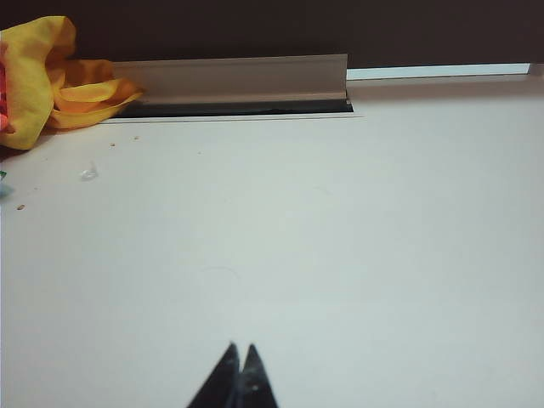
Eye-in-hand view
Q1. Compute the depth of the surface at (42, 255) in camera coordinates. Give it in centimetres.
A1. 31.7 cm.

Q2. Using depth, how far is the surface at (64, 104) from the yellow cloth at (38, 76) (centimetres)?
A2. 4.4 cm.

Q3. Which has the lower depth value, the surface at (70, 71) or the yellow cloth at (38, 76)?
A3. The yellow cloth at (38, 76).

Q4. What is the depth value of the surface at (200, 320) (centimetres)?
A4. 25.6 cm.

